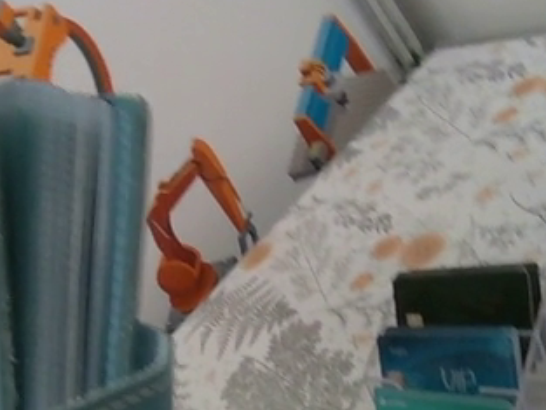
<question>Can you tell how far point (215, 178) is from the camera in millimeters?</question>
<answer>819</answer>
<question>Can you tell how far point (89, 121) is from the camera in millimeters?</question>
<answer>119</answer>
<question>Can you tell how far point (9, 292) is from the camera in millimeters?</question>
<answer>119</answer>
